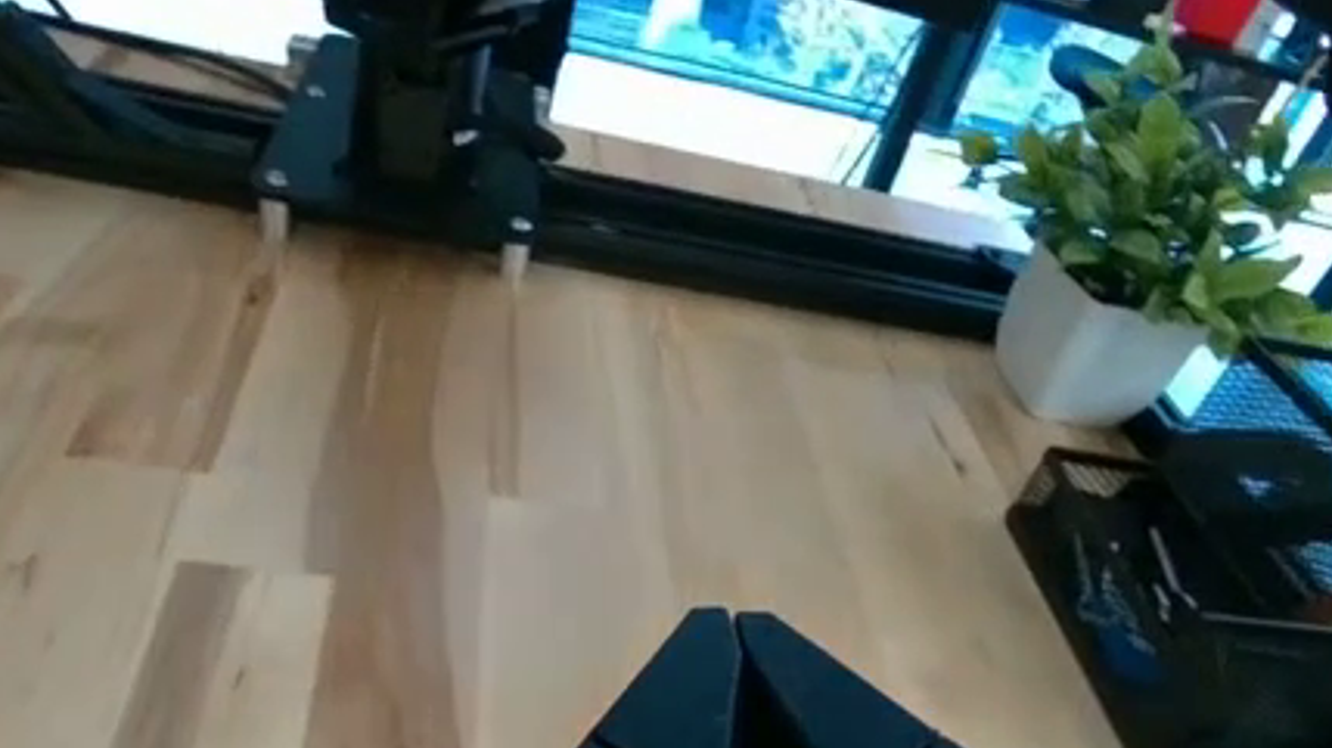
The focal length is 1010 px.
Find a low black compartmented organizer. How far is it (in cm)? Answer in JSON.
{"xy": [1327, 740], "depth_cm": 35.0}
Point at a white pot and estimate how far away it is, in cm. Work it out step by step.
Location: (1094, 358)
Endpoints: (1003, 314), (1159, 390)
Apparent size = sqrt((1159 - 1003)^2 + (390 - 314)^2) = 174 px
Real size: about 8.1 cm
Depth = focal length * real size / apparent size = 1010 * 8.1 / 174 = 47.0 cm
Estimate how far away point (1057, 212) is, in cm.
43.9
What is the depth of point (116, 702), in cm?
25.4
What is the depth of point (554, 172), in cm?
51.9
